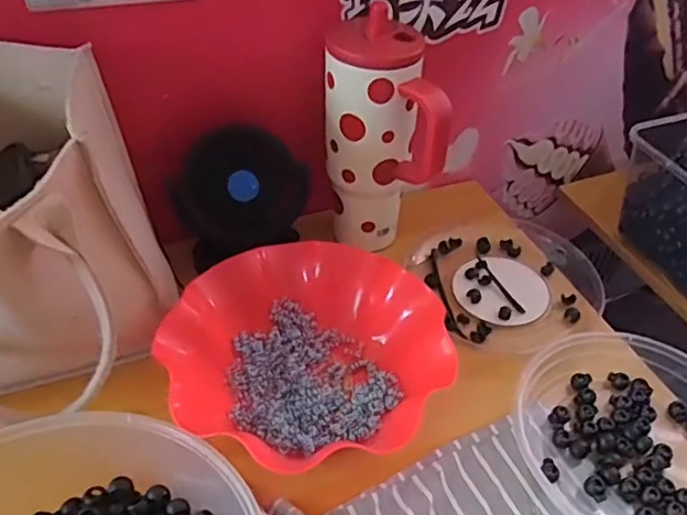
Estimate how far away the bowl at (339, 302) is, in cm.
51.6
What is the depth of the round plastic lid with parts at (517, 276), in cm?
64.4
